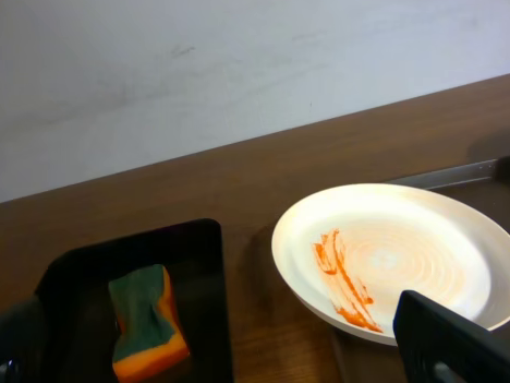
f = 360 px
Prompt: Aligning with the sponge. Lateral correction? Vertical correction in cm?
Response: 5.4 left; 15.6 down

Prompt: How far is the brown tray at (501, 186) from where the fingertips are in cm? Leave out the unit.
Response: 38.9

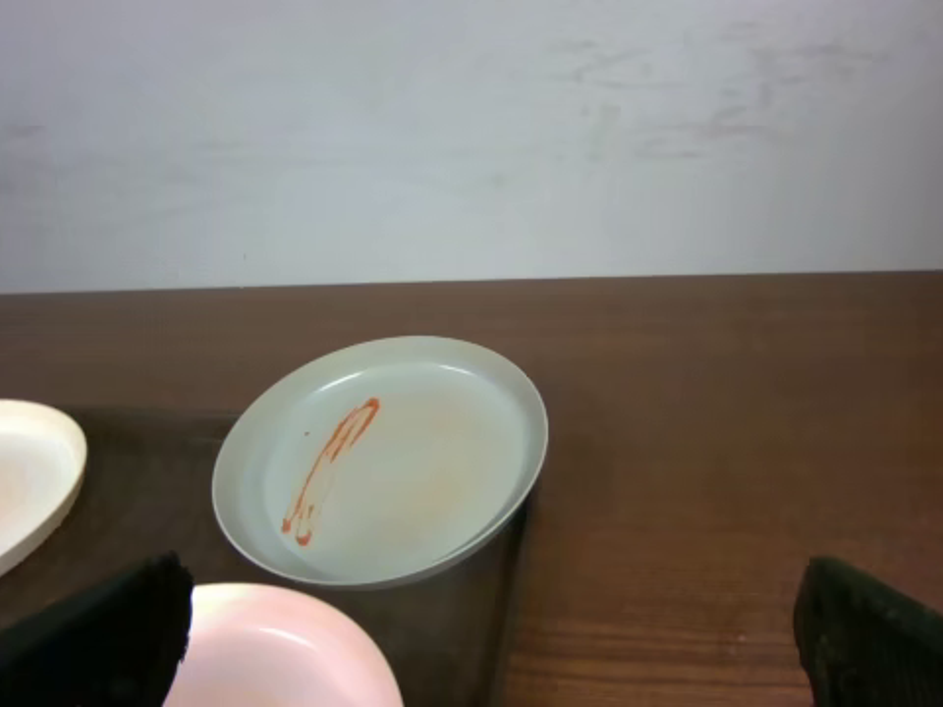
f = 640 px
Prompt: Aligning with the brown tray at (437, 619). Lateral correction? Vertical correction in cm?
Response: 2.5 left; 16.0 down

Prompt: How far is the white plate at (380, 462) from where the fingertips are in cm? Leave out the unit.
Response: 29.8

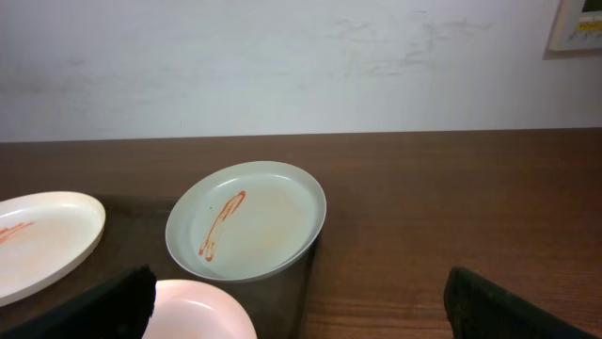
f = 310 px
Prompt: How far is the brown tray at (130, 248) from where the fingertips are in cm? Leave out the unit.
Response: 34.8

